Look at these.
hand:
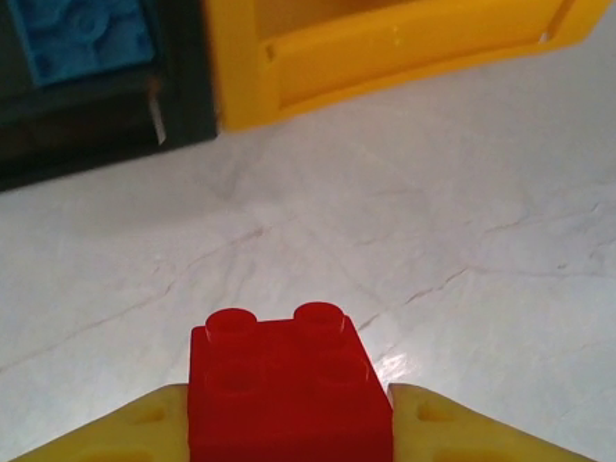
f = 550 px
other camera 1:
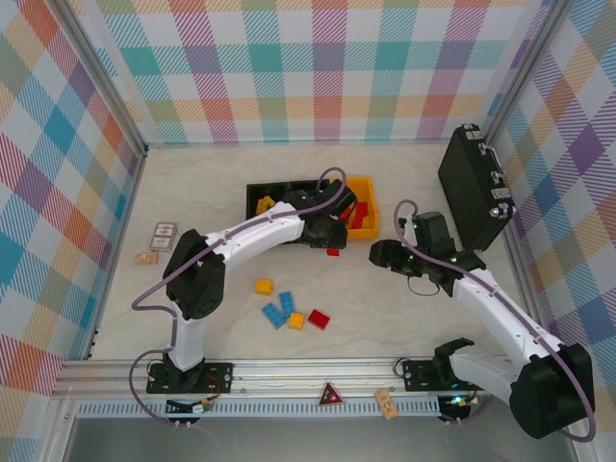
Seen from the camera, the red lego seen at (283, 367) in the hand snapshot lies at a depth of 9 cm.
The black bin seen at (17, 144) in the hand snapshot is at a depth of 13 cm.
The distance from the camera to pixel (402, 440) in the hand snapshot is 7 cm.
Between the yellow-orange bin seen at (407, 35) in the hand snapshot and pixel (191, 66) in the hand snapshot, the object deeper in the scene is the yellow-orange bin seen at (407, 35) in the hand snapshot.
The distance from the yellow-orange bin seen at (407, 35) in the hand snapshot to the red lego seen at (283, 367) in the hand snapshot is 10 cm.
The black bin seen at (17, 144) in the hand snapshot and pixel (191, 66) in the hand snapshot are 5 cm apart.
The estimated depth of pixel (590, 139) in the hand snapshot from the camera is 22 cm.
